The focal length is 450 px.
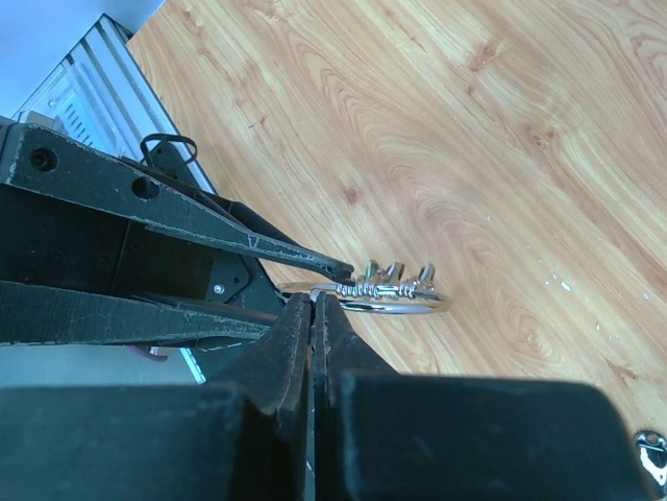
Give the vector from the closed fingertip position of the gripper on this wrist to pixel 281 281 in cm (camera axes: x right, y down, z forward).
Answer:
(-3.9, 1.4, 30.0)

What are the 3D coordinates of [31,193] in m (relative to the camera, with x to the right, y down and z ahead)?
(-0.101, -0.019, 0.143)

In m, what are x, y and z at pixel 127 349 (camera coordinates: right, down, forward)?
(-0.237, 0.113, 0.503)

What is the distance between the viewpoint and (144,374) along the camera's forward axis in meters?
0.491

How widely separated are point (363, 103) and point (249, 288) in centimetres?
21.5

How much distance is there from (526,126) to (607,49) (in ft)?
0.274

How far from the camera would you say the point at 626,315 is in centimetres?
35.1

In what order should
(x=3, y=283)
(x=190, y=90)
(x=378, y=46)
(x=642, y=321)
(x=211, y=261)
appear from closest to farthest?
(x=3, y=283)
(x=211, y=261)
(x=642, y=321)
(x=378, y=46)
(x=190, y=90)

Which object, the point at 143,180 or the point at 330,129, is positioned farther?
the point at 330,129

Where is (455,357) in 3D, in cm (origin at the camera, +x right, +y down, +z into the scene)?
(10.5, 9.2, 39.0)

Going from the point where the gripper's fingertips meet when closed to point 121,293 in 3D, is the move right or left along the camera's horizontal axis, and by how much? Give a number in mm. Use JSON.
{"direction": "left", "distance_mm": 70}

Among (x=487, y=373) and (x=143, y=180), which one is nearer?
(x=143, y=180)

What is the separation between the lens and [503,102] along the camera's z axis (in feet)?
1.285

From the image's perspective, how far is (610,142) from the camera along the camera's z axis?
14.28 inches

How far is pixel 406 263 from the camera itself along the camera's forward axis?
0.410 metres

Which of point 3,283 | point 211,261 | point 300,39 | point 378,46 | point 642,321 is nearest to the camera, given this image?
point 3,283

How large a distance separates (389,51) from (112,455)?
1.488ft

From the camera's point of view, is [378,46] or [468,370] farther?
[378,46]

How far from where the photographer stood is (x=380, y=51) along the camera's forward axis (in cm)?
43.2

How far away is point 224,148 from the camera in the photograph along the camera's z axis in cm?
48.3

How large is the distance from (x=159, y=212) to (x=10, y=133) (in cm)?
5.2

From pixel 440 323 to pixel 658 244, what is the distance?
174mm

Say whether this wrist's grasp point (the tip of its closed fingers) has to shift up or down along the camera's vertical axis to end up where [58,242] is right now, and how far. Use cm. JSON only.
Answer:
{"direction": "up", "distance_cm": 2.0}

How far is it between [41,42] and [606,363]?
702 millimetres

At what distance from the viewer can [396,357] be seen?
40.6 centimetres

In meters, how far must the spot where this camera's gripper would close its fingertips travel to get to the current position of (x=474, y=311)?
0.275

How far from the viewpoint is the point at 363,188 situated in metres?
0.428
